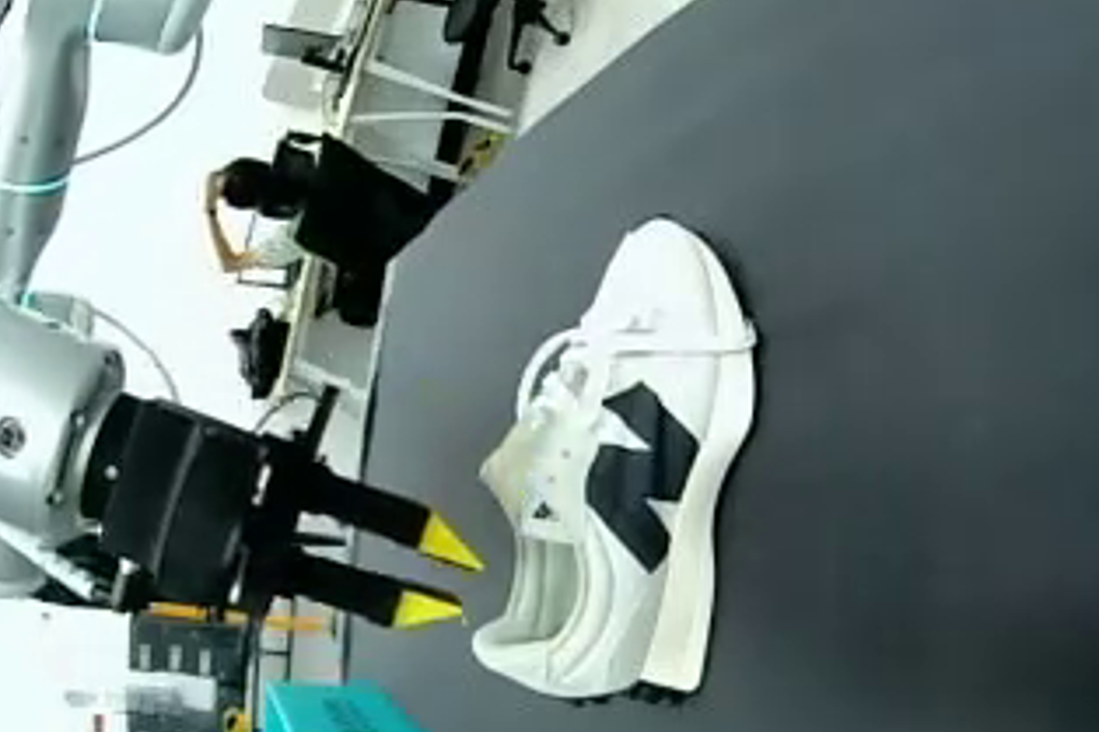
Prompt: Determine the physical width of the shoe @ x=638, y=408.
Response: 120 mm

Prompt: Next: overall length of the shoe @ x=638, y=408.
Response: 279 mm

Prompt: For this image, determine the depth of the shoe @ x=638, y=408.
Response: 400 mm

